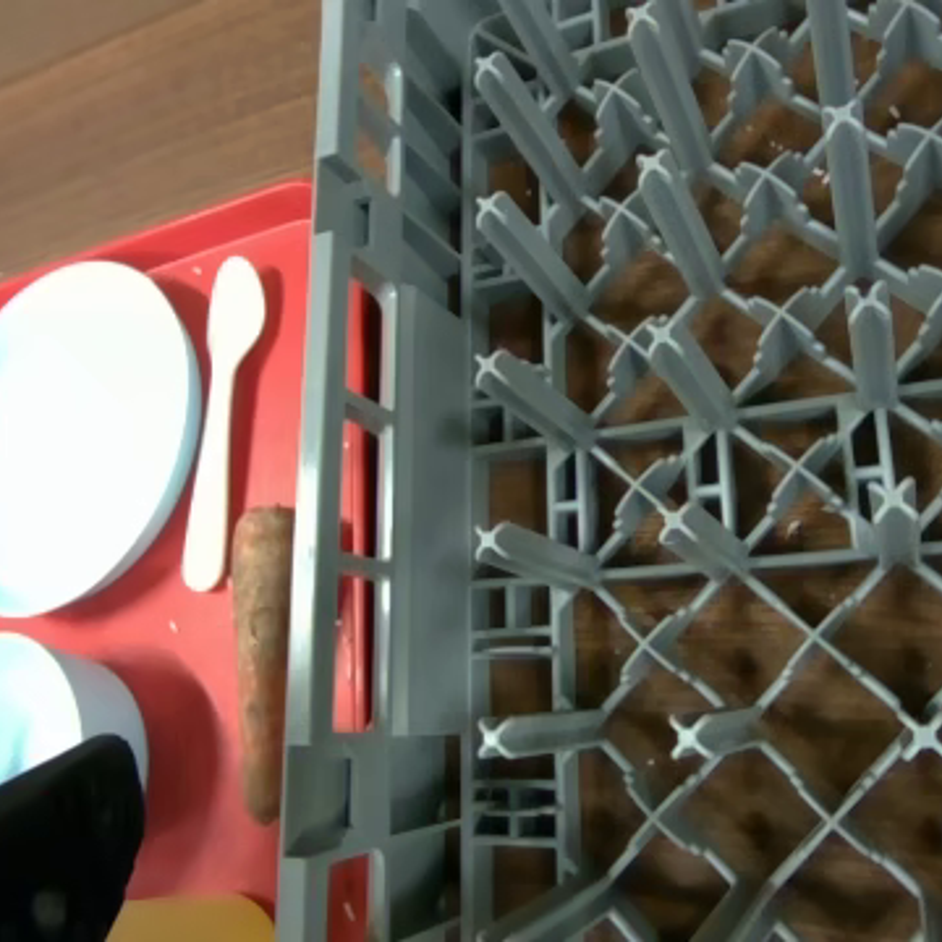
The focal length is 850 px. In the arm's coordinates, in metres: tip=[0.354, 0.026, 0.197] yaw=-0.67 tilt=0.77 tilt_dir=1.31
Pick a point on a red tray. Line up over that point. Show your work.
Red tray: at (153, 629)
Spot straight below the gripper: (763, 730)
Gap right in the picture ~ -0.277 m
Gap up in the picture ~ 0.037 m
Picture right, in the arm's axes = (cos(yaw), sin(yaw)) = (cos(-0.67), sin(-0.67)) = (0.784, -0.621)
Picture up, in the arm's axes = (-sin(yaw), cos(yaw)) = (0.621, 0.784)
Move = gap right * picture right + gap up * picture up = -0.277 * (0.784, -0.621) + 0.037 * (0.621, 0.784) = (-0.194, 0.201) m
Target = tip + move = (0.354, 0.026) + (-0.194, 0.201) = (0.160, 0.227) m
Distance to move = sqrt((-0.194)**2 + 0.201**2) = 0.279 m
Lined up to begin with (within 0.02 m)? 0.279 >= 0.02, so no
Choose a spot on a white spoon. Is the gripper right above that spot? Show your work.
White spoon: at (234, 299)
Spot straight below the gripper: (763, 730)
Gap right in the picture ~ -0.240 m
Gap up in the picture ~ 0.193 m
Picture right, in the arm's axes = (cos(yaw), sin(yaw)) = (cos(-0.67), sin(-0.67)) = (0.784, -0.621)
Picture up, in the arm's axes = (-sin(yaw), cos(yaw)) = (0.621, 0.784)
Move = gap right * picture right + gap up * picture up = -0.240 * (0.784, -0.621) + 0.193 * (0.621, 0.784) = (-0.068, 0.300) m
Target = tip + move = (0.354, 0.026) + (-0.068, 0.300) = (0.286, 0.326) m
Distance to move = sqrt((-0.068)**2 + 0.300**2) = 0.308 m
Lined up (within 0.02 m)? 0.308 >= 0.02, so no
